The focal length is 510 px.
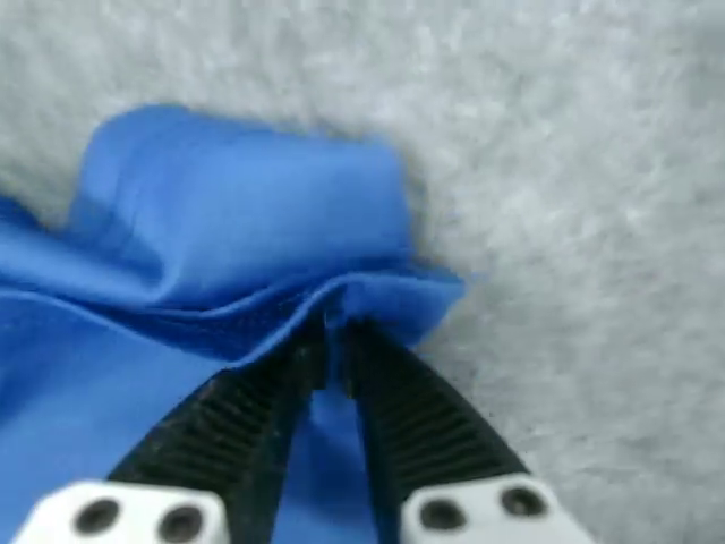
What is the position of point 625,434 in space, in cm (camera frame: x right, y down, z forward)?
(7.1, 4.4, 13.5)

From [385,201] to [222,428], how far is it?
0.172 ft

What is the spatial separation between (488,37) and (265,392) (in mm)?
77

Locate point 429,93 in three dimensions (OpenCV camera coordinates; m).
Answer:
(0.014, -0.031, 0.095)

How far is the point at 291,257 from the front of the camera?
10.5 centimetres

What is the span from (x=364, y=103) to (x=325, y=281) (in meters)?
0.037

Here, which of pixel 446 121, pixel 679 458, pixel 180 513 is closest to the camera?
pixel 180 513

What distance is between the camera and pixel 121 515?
0.072m

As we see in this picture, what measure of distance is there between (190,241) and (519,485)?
0.233 ft

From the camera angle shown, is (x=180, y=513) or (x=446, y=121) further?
(x=446, y=121)

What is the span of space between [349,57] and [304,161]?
0.80 inches

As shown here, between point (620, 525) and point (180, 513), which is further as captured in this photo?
point (620, 525)

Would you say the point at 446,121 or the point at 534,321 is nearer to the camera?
the point at 446,121

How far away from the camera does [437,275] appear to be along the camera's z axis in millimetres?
112

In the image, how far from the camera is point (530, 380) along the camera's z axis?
12.8cm

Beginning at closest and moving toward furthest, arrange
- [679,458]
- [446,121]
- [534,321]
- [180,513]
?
1. [180,513]
2. [446,121]
3. [534,321]
4. [679,458]

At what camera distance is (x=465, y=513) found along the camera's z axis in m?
0.073

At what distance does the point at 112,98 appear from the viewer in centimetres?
9.9

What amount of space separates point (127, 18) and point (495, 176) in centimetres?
7.4

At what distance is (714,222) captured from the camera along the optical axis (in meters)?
0.105

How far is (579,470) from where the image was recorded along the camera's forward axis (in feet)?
0.469

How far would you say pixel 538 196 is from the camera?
10.4cm

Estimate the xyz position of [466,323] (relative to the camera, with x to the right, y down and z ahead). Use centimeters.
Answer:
(2.6, 1.4, 12.0)
